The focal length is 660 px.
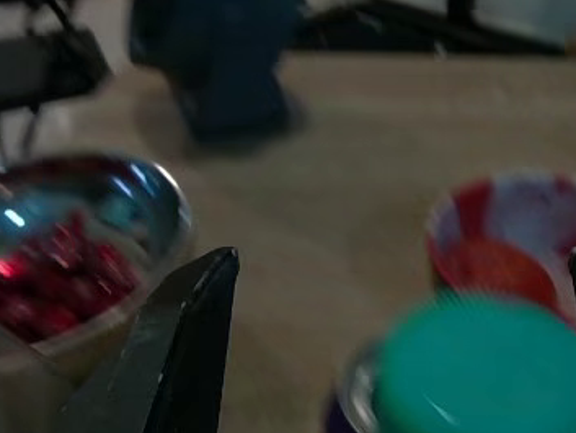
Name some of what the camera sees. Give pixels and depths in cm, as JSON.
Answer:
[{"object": "teal cap", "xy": [488, 412], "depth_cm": 7.6}]

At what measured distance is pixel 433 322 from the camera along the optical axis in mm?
89

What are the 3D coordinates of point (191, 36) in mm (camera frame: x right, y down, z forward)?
(-70, -134, 488)

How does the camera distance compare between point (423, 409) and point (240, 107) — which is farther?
point (240, 107)

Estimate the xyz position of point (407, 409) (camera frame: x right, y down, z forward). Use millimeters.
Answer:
(15, 23, 79)

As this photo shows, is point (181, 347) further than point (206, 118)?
No

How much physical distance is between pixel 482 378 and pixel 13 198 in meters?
0.368

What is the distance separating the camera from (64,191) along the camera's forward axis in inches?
15.82

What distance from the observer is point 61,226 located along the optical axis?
400 mm

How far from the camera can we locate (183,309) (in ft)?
0.274

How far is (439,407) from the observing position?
0.254ft

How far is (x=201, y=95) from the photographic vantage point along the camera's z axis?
528 mm

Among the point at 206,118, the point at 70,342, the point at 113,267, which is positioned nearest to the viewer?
the point at 70,342

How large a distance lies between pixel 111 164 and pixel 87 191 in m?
0.022

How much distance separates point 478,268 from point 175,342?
0.936 feet

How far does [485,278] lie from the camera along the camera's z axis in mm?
333

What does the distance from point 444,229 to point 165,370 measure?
297 millimetres

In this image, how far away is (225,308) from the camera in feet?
0.331
